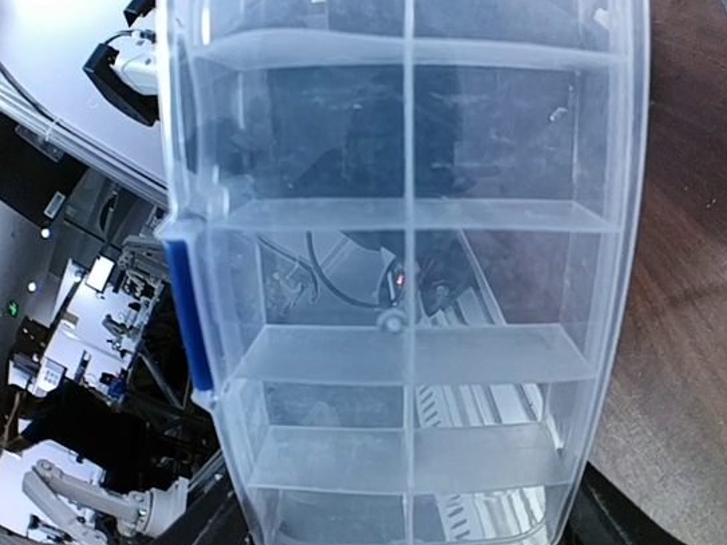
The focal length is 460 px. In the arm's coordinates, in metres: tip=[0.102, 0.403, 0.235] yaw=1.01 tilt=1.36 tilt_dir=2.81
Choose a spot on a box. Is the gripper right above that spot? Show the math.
Box: at (410, 257)
Where the gripper would land: (410, 483)
Offset right in the picture ≈ 0.039 m
Offset up in the picture ≈ 0.019 m
Picture right, in the arm's axes = (cos(yaw), sin(yaw)) = (cos(1.01), sin(1.01)) = (0.532, 0.847)
Picture up, in the arm's axes = (-sin(yaw), cos(yaw)) = (-0.847, 0.532)
Move = offset right * picture right + offset up * picture up = 0.039 * (0.532, 0.847) + 0.019 * (-0.847, 0.532) = (0.005, 0.043) m
Goal = tip + move = (0.102, 0.403) + (0.005, 0.043) = (0.107, 0.446) m
Distance to move = sqrt(0.005^2 + 0.043^2) = 0.043 m
Lined up (within 0.02 m)? 0.043 >= 0.02, so no
